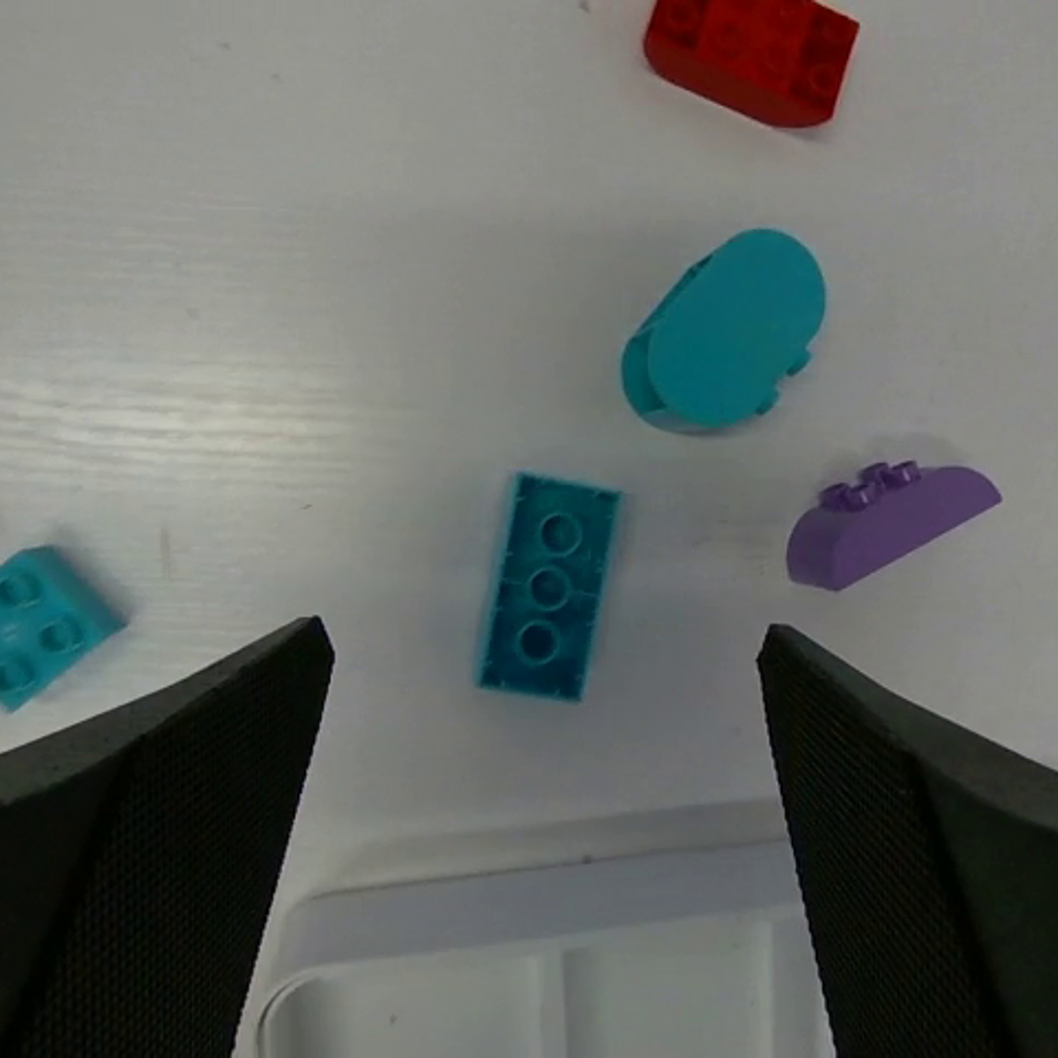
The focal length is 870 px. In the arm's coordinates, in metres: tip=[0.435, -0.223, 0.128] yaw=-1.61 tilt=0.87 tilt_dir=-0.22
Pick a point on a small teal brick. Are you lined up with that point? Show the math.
Small teal brick: pixel (31, 618)
Going straight down, the gripper lands at: (477, 581)
Error right in the image ~ -0.117 m
Error up in the image ~ -0.008 m
Image right, in the arm's axes = (cos(yaw), sin(yaw)) = (cos(-1.61), sin(-1.61)) = (-0.039, -0.999)
Image up, in the arm's axes = (-sin(yaw), cos(yaw)) = (0.999, -0.039)
Move = error right * image right + error up * image up = -0.117 * (-0.039, -0.999) + (-0.008) * (0.999, -0.039) = (-0.003, 0.117) m
Goal = tip + move = (0.435, -0.223) + (-0.003, 0.117) = (0.432, -0.106) m
Length of the move = sqrt((-0.003)**2 + 0.117**2) = 0.117 m
Lined up (within 0.02 m)? 0.117 >= 0.02, so no
